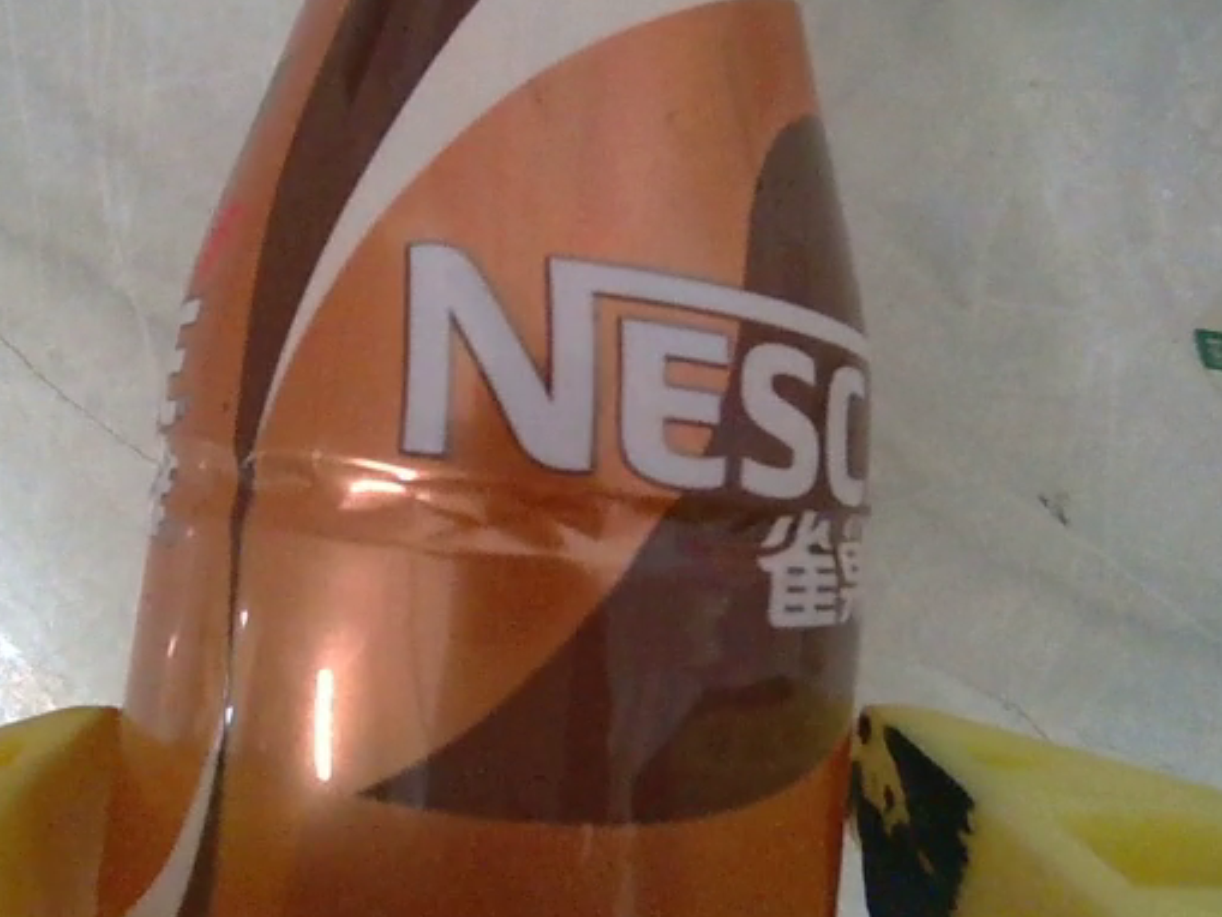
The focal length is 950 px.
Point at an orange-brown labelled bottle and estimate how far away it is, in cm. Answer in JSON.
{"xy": [495, 675], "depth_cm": 6.1}
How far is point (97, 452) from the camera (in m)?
0.113
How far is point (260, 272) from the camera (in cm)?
6.9
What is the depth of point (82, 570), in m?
0.115
